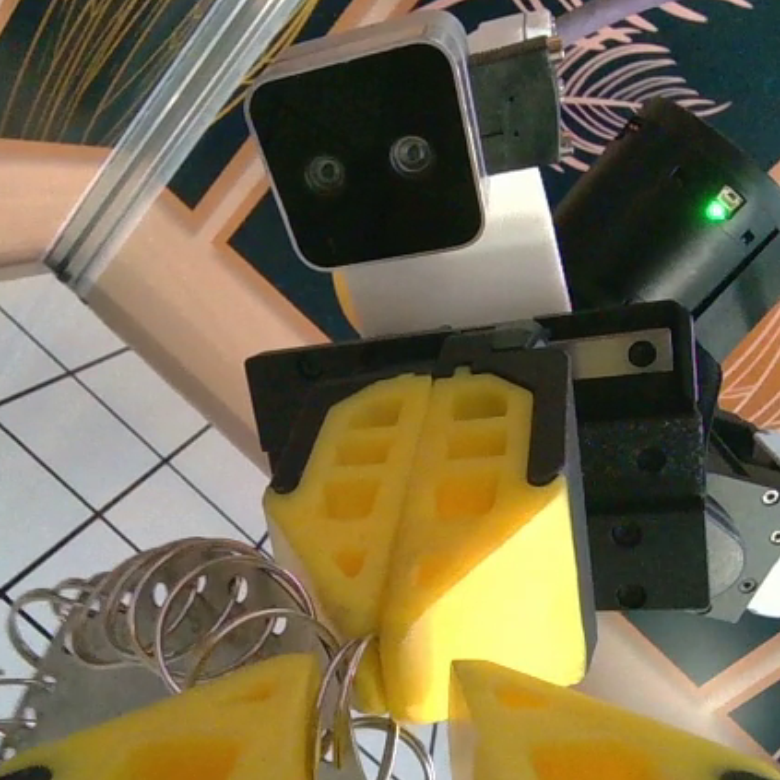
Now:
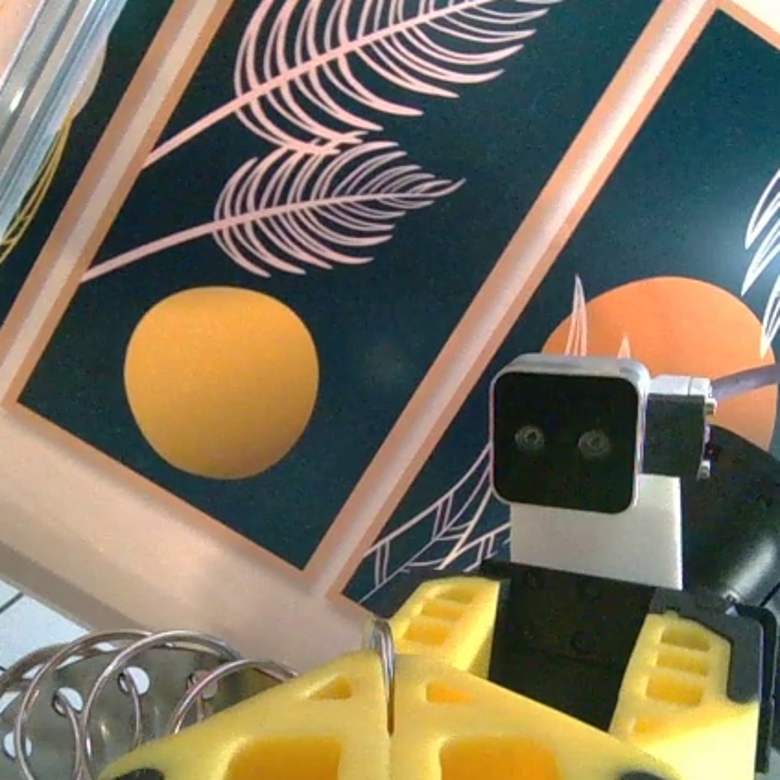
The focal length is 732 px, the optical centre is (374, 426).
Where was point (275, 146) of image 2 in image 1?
hidden
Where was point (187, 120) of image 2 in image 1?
out of view
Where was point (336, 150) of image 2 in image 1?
[602, 46]
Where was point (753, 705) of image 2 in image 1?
moved
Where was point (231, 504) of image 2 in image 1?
hidden
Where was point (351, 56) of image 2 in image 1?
out of view
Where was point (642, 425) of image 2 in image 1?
moved
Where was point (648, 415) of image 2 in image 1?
moved
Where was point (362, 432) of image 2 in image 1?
hidden
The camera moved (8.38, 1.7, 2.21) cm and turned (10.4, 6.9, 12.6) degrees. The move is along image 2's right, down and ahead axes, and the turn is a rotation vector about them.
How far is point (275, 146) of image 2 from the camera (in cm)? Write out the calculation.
In image 1: hidden, so can't triangulate
Depth by eye ≈ 63.0 cm
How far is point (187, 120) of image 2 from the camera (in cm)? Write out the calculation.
In image 1: out of view, so can't triangulate
Depth by eye ≈ 62.7 cm
